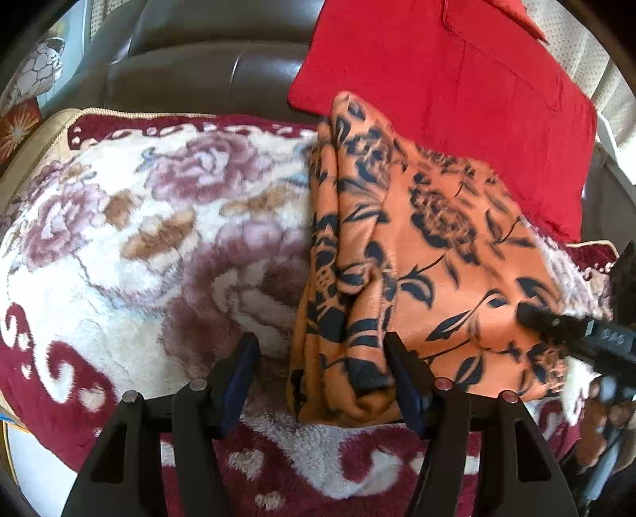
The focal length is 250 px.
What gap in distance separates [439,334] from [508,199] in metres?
0.207

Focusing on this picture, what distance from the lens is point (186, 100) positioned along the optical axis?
1.000ft

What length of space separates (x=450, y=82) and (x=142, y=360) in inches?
22.44

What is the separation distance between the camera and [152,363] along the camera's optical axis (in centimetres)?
11.4

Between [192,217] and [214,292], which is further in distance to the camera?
[192,217]

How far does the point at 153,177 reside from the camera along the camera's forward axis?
0.203 m

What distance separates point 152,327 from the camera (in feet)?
0.413

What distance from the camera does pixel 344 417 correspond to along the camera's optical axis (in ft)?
0.302

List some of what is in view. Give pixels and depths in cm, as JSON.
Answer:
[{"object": "floral blanket", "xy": [131, 239], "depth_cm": 15.7}]

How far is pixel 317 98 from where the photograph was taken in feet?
1.053

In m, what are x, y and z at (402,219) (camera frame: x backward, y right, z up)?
(-0.152, 0.055, 0.035)

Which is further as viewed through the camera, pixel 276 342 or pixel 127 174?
pixel 127 174

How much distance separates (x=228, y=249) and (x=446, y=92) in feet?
1.509

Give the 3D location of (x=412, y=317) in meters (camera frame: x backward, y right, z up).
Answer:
(-0.126, 0.052, -0.024)

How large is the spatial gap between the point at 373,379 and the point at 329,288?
0.048 m

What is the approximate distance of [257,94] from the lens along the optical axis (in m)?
0.313

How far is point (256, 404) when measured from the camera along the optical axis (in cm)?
11.5
